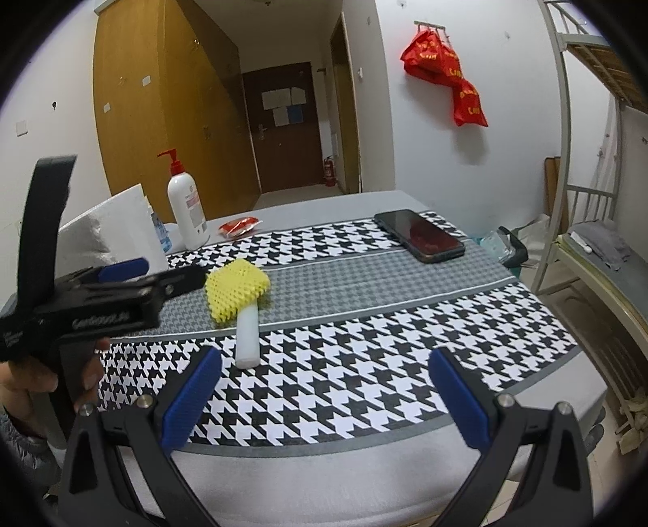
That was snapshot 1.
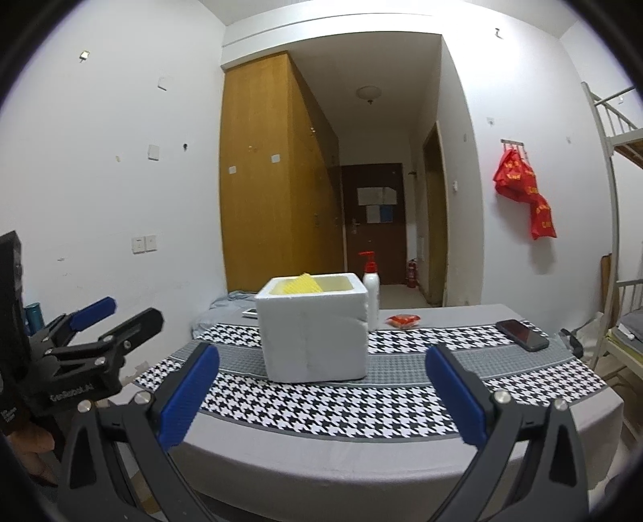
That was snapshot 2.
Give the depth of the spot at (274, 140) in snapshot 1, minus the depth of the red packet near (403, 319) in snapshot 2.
2.749 meters
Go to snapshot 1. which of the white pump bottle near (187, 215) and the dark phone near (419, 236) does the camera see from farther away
The white pump bottle
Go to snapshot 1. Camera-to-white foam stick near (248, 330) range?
0.224 meters
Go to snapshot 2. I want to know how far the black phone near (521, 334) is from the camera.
0.430 meters
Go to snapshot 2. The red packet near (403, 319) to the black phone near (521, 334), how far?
0.320 meters
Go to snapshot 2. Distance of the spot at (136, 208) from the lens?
0.988 meters
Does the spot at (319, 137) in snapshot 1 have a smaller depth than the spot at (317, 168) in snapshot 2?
No
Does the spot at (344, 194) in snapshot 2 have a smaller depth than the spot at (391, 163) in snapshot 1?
No
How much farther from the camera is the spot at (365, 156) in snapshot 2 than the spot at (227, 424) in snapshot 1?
3.652 meters
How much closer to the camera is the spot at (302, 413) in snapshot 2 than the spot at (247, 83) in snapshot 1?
2.452 meters
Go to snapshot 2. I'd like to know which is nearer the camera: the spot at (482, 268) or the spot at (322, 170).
The spot at (482, 268)
